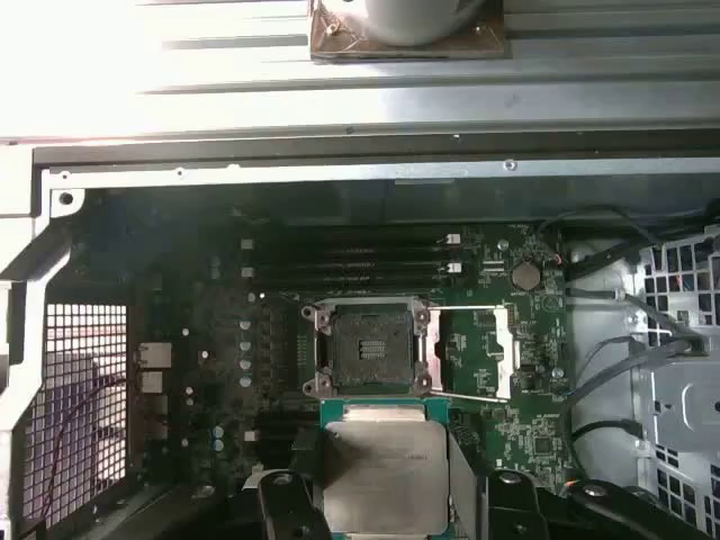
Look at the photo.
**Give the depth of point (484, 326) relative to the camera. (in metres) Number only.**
0.327

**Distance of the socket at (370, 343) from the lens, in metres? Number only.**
0.326

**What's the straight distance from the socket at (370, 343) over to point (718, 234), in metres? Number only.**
0.226

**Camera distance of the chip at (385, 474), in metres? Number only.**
0.151

